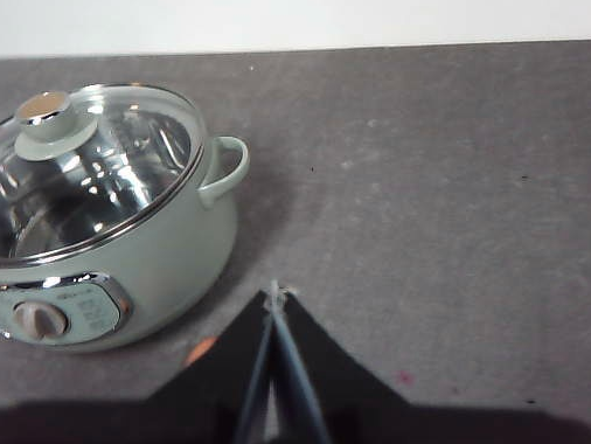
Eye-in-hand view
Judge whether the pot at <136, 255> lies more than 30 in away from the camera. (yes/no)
No.
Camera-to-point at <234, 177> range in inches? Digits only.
16.7
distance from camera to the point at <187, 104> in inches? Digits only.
18.8
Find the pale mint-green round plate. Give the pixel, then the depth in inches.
Not found.
